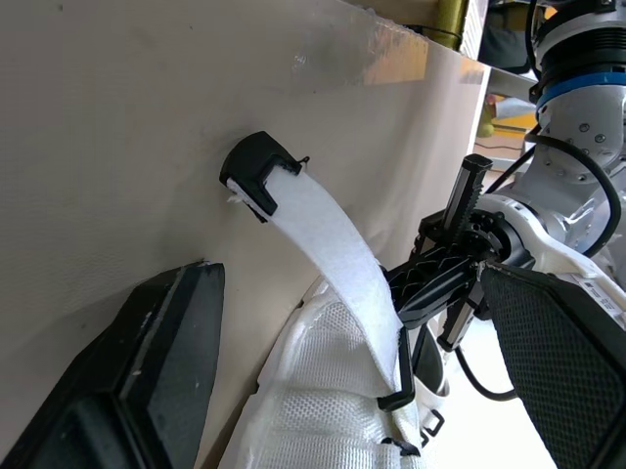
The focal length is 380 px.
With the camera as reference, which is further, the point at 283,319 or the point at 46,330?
the point at 283,319

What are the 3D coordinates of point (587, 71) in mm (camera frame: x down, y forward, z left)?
(-96, 220, -161)

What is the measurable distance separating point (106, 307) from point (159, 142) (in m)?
0.037

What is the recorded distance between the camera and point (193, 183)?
0.092 meters

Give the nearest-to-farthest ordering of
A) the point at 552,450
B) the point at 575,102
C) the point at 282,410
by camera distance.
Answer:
the point at 552,450 < the point at 282,410 < the point at 575,102

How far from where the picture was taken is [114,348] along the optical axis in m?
0.061

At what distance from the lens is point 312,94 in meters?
0.125

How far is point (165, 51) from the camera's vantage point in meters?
0.076

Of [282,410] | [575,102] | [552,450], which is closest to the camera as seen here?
[552,450]

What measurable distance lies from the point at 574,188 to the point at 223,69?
0.223m

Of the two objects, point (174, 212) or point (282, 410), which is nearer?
point (174, 212)

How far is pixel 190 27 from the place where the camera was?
0.260 ft

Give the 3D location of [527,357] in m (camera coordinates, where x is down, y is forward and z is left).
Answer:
(0.026, 0.081, -0.046)

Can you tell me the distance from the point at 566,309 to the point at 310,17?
0.338 ft

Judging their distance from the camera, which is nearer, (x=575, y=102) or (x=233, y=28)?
(x=233, y=28)

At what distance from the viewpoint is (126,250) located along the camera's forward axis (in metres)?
0.082

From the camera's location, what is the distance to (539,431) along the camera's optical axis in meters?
0.077

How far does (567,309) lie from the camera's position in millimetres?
70

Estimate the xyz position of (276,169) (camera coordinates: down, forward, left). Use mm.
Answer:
(-18, 101, 10)

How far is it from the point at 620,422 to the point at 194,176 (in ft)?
0.309

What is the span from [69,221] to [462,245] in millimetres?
171

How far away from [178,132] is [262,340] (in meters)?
0.089

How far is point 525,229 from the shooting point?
19.3cm
